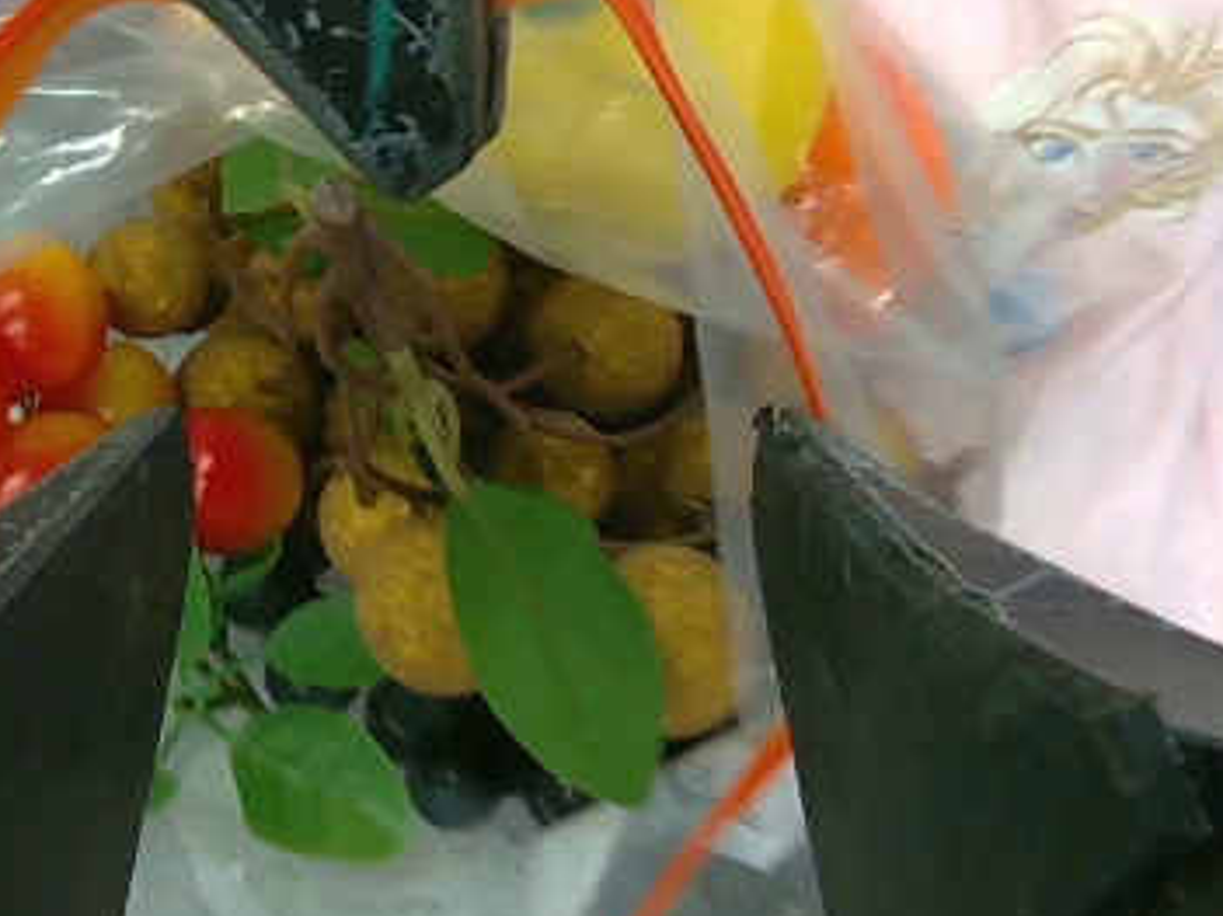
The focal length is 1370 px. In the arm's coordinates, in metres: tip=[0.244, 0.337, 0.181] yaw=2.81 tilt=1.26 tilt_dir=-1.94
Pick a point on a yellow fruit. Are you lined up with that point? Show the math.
Yellow fruit: pixel (632, 339)
Going straight down, the gripper lands at: (426, 540)
Error right in the image ≈ 0.036 m
Error up in the image ≈ 0.035 m
Image right, in the arm's axes = (cos(yaw), sin(yaw)) = (cos(2.81), sin(2.81)) = (-0.946, 0.326)
Image up, in the arm's axes = (-sin(yaw), cos(yaw)) = (-0.326, -0.946)
Move = error right × image right + error up × image up = 0.036 × (-0.946, 0.326) + 0.035 × (-0.326, -0.946) = (-0.045, -0.021) m
New position = tip + move = (0.244, 0.337) + (-0.045, -0.021) = (0.199, 0.316) m
Length of the move = √((-0.045)² + (-0.021)²) = 0.050 m
Lined up (within 0.02 m)? 0.050 ≥ 0.02, so no
